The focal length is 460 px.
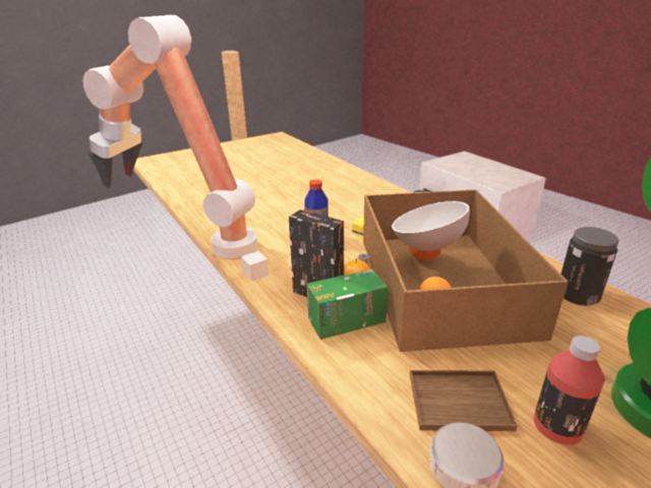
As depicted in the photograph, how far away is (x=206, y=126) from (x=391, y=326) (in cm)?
54.2

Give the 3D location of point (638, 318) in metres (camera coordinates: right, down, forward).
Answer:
(0.417, 0.100, 0.607)

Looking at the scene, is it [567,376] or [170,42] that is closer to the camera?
[567,376]

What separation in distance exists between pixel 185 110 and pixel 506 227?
0.68 m

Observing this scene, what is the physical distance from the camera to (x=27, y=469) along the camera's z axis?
1.49 meters

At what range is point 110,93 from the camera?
922mm

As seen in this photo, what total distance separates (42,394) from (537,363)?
181.3 cm

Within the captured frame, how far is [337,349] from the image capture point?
0.76 metres

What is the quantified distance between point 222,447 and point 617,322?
1266 mm

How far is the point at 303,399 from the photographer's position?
172.4cm

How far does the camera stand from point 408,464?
0.58m

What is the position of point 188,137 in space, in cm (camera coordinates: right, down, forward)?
(-28.1, -21.8, 93.6)

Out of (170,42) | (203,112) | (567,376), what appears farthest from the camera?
(203,112)

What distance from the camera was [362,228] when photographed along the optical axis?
109.9 centimetres

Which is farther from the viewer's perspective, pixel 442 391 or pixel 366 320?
pixel 366 320

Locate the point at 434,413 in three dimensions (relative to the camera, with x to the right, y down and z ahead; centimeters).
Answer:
(15.4, 23.8, 64.0)

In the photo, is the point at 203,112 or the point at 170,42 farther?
the point at 203,112

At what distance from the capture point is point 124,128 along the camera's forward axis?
3.330 feet

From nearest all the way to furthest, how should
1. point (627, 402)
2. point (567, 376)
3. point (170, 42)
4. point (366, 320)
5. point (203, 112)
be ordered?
point (567, 376)
point (627, 402)
point (366, 320)
point (170, 42)
point (203, 112)

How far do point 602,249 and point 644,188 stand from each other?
0.23 metres

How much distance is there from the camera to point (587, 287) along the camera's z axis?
2.715 ft

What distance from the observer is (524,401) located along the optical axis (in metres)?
0.66

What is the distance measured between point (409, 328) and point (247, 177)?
2.965 feet
